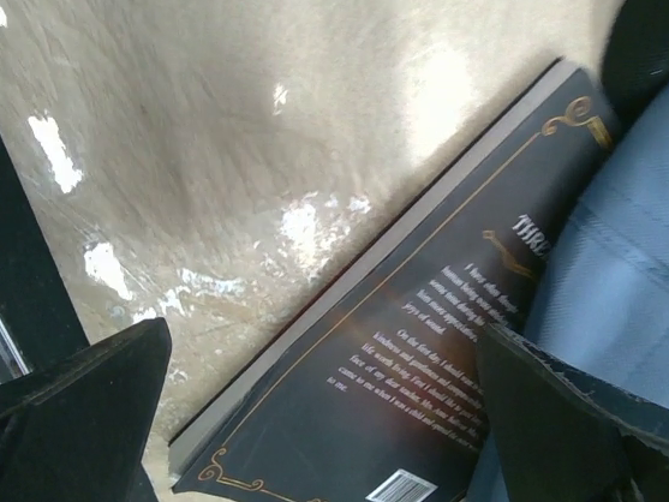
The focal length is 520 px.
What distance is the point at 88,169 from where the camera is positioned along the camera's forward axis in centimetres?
15.5

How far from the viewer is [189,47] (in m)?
0.145

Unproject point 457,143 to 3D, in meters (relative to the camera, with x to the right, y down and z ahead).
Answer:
(0.042, -0.037, 0.177)

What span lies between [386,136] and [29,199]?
0.365 feet

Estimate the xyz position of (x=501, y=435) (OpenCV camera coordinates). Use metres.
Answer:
(0.040, 0.044, 0.124)

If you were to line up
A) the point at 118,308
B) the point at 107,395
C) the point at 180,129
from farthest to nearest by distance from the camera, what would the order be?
the point at 118,308 > the point at 180,129 > the point at 107,395

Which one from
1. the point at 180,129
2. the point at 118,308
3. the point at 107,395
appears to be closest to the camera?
the point at 107,395

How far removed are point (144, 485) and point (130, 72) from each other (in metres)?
0.171

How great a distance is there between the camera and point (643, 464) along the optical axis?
0.066 m

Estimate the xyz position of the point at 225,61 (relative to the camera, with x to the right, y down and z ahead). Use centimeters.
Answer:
(-3.1, -5.4, 14.8)

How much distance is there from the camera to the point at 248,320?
0.194 metres

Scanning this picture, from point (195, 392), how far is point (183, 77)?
0.120 meters

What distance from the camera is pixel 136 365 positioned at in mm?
126

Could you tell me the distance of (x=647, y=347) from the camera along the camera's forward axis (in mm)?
174

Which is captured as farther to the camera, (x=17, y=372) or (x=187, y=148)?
(x=17, y=372)

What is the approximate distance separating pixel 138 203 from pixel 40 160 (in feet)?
0.096

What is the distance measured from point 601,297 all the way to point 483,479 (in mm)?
118

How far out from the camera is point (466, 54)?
0.163m

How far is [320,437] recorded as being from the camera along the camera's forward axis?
21.8 centimetres

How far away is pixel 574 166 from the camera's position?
18.0 cm

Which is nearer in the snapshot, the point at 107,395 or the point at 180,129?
the point at 107,395

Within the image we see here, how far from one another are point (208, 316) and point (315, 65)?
0.095 m
